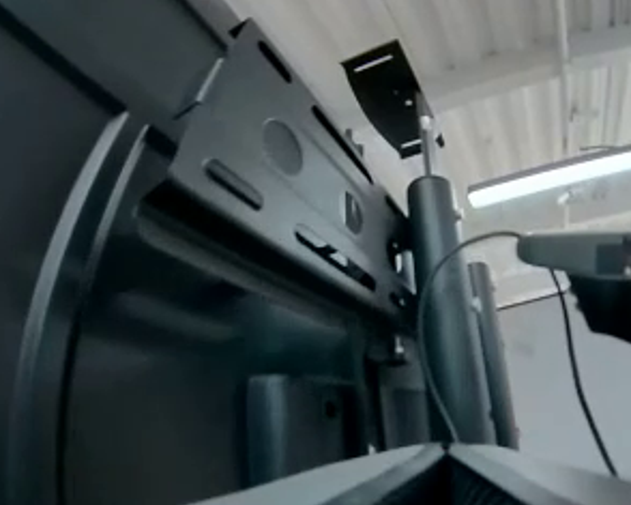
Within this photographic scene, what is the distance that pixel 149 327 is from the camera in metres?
0.16

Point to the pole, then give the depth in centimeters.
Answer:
[436,304], 22.8 centimeters

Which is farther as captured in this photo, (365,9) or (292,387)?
(365,9)

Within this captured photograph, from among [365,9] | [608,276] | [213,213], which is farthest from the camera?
[365,9]

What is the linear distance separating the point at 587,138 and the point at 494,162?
65.7 centimetres

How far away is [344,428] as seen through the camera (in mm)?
211

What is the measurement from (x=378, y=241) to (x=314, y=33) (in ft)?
5.13

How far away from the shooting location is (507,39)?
1.25 metres

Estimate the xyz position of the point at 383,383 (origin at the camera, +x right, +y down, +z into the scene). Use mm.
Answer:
(51, 106, 244)

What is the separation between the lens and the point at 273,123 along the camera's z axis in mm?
159

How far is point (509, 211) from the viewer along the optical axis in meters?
2.44

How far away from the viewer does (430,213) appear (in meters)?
0.27

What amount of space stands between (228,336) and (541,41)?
1.84 meters

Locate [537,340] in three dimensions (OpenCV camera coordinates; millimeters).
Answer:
(886, 354, 1069)

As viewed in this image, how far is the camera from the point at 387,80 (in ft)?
1.72

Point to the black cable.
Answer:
(574,366)

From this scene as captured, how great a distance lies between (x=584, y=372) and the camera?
0.88m

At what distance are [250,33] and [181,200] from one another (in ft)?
0.34

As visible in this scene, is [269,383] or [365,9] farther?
[365,9]
